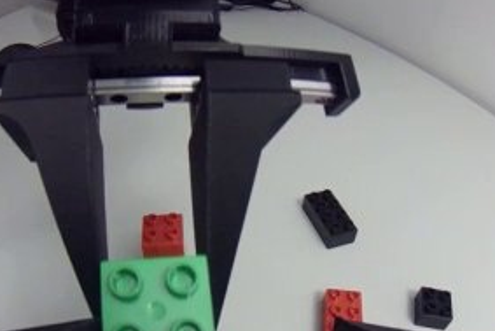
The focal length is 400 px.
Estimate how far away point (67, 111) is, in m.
0.107
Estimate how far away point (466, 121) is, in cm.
57.3
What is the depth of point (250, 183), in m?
0.121
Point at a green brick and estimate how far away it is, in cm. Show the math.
Location: (156, 296)
Edges: (101, 315), (211, 308)
Apparent size = √((211 - 101)² + (315 - 308)²) = 110 px
Physical size ≈ 2.9 cm
Distance = focal length × physical size / apparent size = 400 × 2.9 / 110 = 10.5 cm
